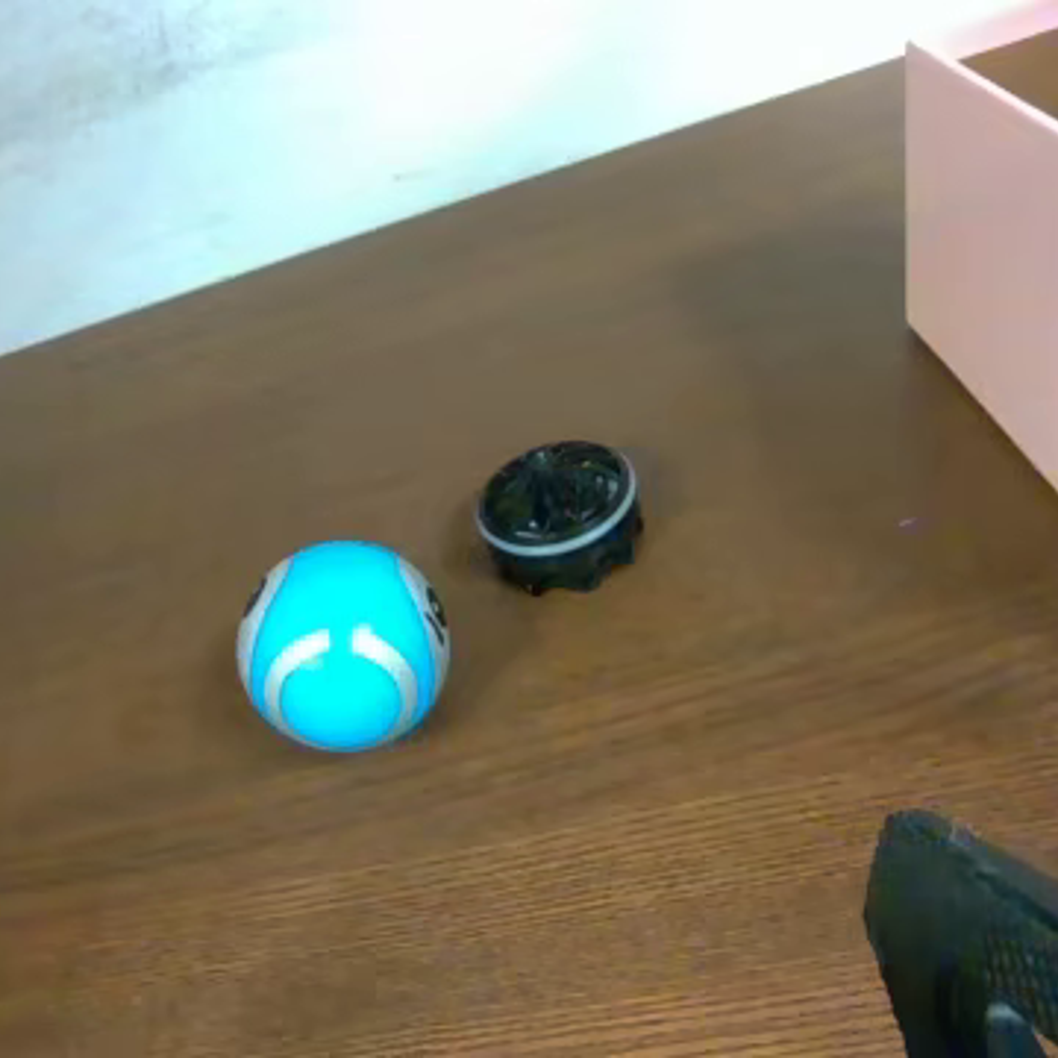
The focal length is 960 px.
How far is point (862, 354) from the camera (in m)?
0.346
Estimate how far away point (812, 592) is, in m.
0.274
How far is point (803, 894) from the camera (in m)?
0.213
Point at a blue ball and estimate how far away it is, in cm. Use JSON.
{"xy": [342, 648], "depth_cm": 25.0}
